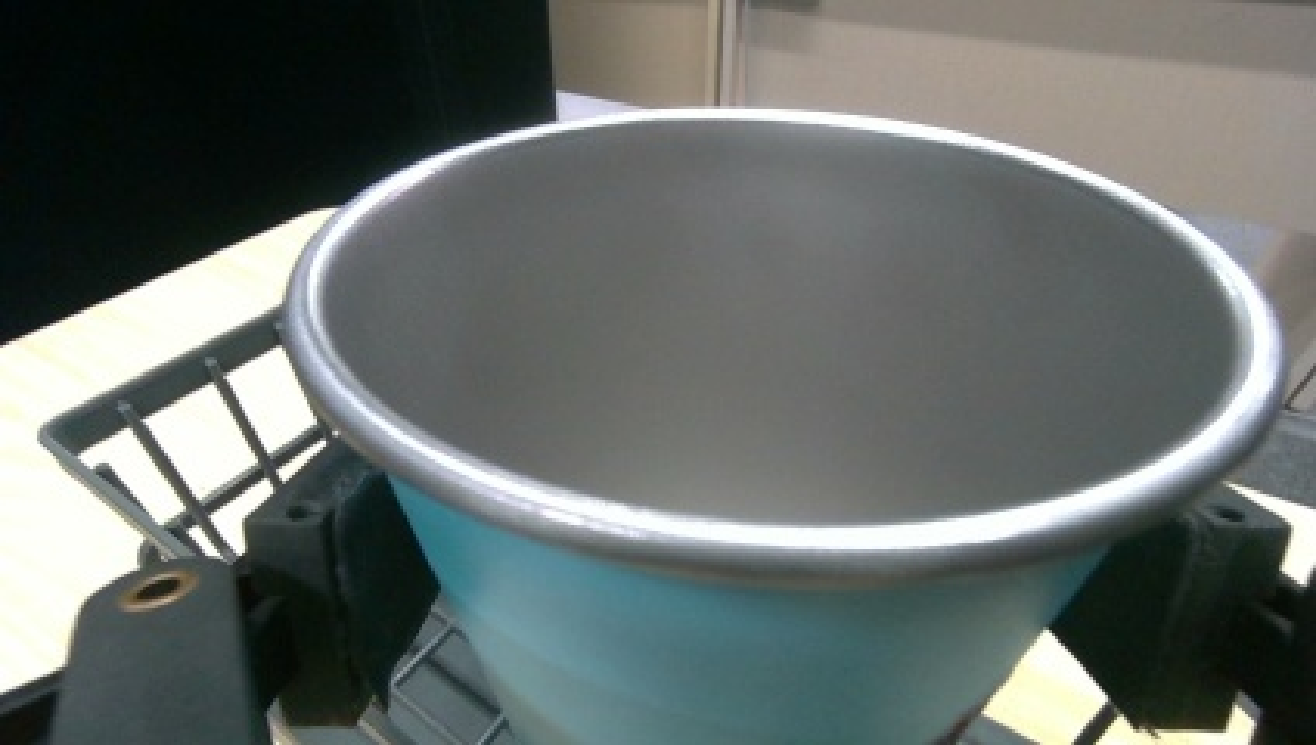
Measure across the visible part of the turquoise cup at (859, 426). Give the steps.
True size ≈ 6.8 cm
Endpoints: (336, 426), (1267, 426)
Apparent size = 1267 - 336 = 931 px
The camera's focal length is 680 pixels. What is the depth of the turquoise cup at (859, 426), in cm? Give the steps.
Distance = focal length · true size / apparent size = 680 · 6.8 / 931 = 5.0 cm
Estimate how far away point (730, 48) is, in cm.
148.6
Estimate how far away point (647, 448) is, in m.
0.142
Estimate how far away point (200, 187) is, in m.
0.886
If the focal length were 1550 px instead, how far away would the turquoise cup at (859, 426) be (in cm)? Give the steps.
Distance = focal length · true size / apparent size = 1550 · 6.8 / 931 = 11.3 cm
